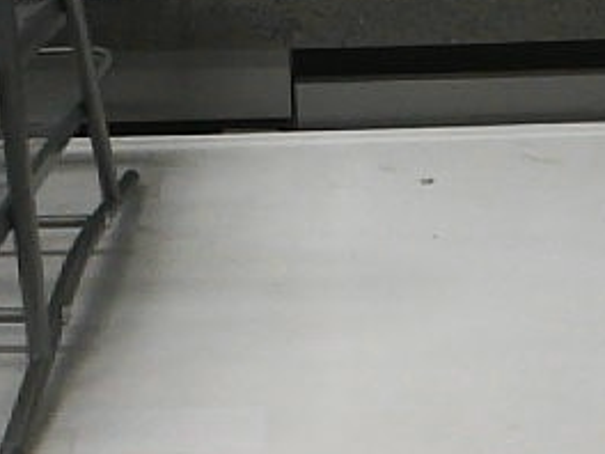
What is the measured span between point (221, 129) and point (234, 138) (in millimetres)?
21

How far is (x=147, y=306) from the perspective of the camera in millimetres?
548

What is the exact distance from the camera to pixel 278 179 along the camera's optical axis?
0.685 meters

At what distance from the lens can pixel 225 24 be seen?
2.398 ft

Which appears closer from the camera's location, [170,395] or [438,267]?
[170,395]

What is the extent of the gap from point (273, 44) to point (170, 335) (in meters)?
0.274

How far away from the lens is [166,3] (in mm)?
727

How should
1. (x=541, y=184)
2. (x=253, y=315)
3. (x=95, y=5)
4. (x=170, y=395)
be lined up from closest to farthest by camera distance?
(x=170, y=395)
(x=253, y=315)
(x=541, y=184)
(x=95, y=5)

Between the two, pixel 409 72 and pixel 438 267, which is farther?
pixel 409 72

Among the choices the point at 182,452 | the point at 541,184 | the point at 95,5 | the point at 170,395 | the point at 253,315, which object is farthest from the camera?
the point at 95,5

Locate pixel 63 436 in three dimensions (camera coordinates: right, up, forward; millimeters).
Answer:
(-97, -85, 452)

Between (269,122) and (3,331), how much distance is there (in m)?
0.286

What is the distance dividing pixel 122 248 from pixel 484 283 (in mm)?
194

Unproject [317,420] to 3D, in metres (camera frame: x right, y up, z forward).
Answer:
(0.006, -0.079, 0.455)

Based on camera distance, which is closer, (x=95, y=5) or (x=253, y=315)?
(x=253, y=315)

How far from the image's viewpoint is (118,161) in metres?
0.721

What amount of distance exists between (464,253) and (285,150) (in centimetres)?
17.9

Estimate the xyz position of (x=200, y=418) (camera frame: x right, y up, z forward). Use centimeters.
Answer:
(-4.2, -7.9, 46.0)

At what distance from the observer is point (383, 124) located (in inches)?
29.79

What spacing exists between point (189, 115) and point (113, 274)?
206 mm

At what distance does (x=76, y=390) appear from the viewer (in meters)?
0.482

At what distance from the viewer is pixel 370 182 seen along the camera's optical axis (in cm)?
67.5

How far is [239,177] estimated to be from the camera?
691mm
